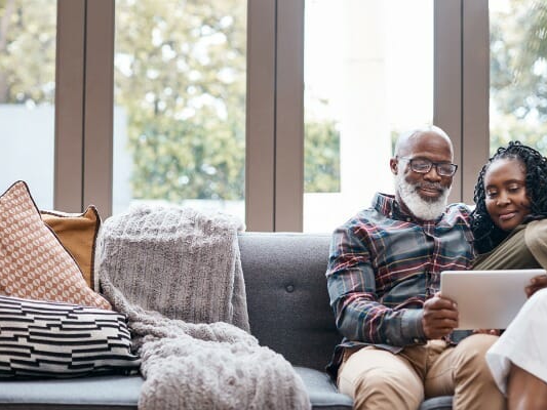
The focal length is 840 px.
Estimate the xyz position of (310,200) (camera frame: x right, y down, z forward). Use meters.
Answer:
(0.17, -0.02, 3.84)

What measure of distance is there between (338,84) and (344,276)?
1596mm

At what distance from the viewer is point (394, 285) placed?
8.15 ft

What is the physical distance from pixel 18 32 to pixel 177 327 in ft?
6.60

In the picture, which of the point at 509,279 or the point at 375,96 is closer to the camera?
the point at 509,279

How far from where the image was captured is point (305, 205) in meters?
3.84

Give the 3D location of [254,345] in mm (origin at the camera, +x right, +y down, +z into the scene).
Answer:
(-54, 391, 2330)

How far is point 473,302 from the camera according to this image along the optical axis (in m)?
2.10

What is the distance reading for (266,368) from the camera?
6.80 ft

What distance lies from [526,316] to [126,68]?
244 centimetres

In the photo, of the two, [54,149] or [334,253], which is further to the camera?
[54,149]

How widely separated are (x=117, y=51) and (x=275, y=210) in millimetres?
1021

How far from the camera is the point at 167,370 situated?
2.04m

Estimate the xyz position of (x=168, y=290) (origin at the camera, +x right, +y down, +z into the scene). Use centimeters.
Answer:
(-32, 26, 256)

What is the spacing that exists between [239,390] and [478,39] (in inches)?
95.6

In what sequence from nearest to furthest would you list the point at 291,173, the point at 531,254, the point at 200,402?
1. the point at 200,402
2. the point at 531,254
3. the point at 291,173

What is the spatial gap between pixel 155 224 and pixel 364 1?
5.83 ft

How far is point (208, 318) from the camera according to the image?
8.30 ft

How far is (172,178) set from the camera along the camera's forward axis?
3839mm

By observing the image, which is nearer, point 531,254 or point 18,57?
point 531,254

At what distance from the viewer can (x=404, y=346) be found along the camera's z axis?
2304mm

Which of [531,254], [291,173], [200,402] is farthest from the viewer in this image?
[291,173]

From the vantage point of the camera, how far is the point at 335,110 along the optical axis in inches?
151
